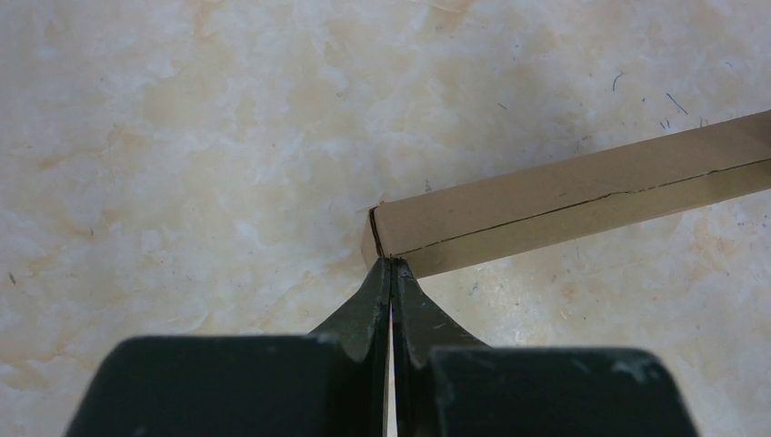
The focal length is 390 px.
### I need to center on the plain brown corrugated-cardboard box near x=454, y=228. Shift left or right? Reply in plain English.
For the plain brown corrugated-cardboard box near x=454, y=228, it's right.

